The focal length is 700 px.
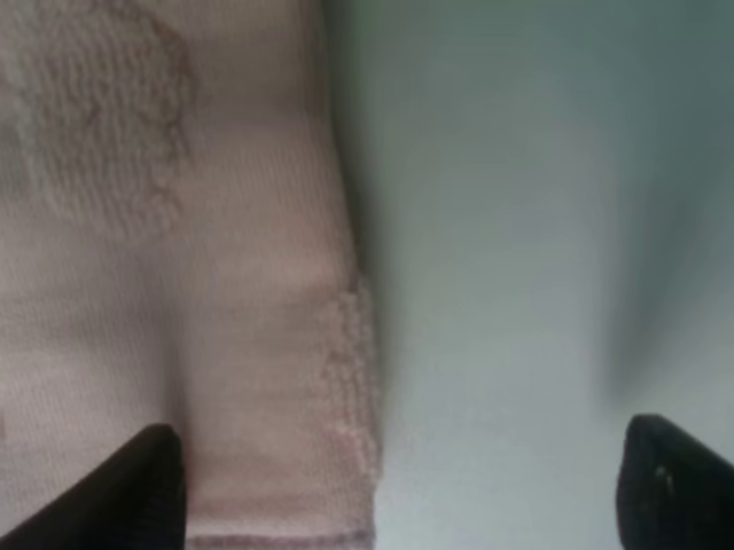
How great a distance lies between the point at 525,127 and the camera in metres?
0.112

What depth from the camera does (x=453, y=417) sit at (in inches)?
4.87

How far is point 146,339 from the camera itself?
11.8cm

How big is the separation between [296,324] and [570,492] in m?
0.059

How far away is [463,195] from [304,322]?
0.110 ft

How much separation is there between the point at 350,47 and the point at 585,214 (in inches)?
1.84

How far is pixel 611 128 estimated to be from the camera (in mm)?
112

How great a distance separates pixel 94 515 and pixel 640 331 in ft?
0.292

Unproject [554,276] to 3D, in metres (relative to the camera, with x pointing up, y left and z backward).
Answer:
(-0.001, -0.032, -0.118)

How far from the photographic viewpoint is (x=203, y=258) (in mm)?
113

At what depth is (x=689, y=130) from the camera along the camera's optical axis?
112mm

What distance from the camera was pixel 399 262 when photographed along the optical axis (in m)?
0.117

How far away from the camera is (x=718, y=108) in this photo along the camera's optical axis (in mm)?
112

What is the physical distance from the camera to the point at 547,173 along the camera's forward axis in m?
0.114

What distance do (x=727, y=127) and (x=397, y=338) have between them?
6.3cm

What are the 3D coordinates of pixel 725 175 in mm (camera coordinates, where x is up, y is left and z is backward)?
(15, -58, -114)

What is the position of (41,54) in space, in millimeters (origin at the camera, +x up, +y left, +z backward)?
(32, 48, -105)

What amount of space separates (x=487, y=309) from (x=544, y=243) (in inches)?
0.57
